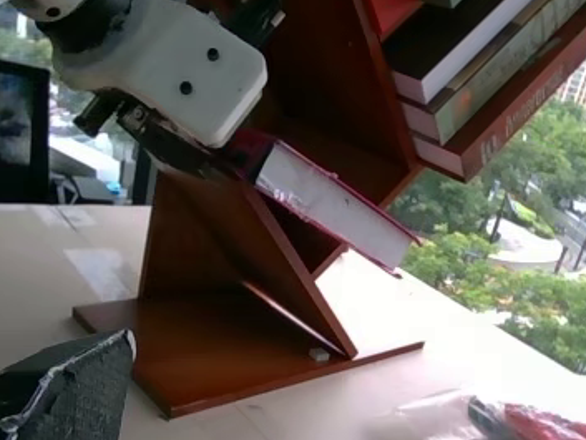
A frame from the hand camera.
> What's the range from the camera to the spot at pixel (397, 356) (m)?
0.619 meters
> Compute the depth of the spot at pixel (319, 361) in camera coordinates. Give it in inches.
22.1 inches
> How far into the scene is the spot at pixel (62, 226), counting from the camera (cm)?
73.8 centimeters
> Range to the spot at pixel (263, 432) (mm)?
457 millimeters
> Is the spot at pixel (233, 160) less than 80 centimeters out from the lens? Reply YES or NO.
YES
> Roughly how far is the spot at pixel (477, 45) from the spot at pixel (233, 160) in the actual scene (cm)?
23.7 centimeters
